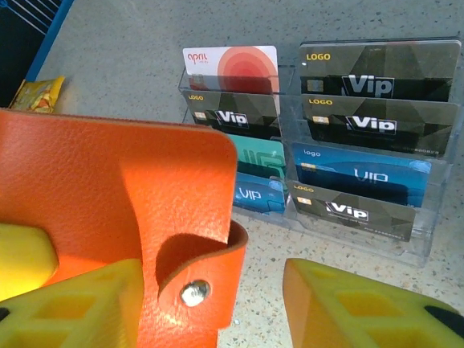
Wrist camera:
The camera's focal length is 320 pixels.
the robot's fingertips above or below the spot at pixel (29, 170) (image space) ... Below.
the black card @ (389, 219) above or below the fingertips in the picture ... Above.
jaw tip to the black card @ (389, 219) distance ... 174 mm.
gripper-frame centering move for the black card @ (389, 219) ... Right 124 mm, down 61 mm.
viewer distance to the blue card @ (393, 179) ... 203 mm.
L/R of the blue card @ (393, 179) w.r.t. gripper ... Right.
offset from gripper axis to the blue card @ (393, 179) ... Right 119 mm, down 30 mm.
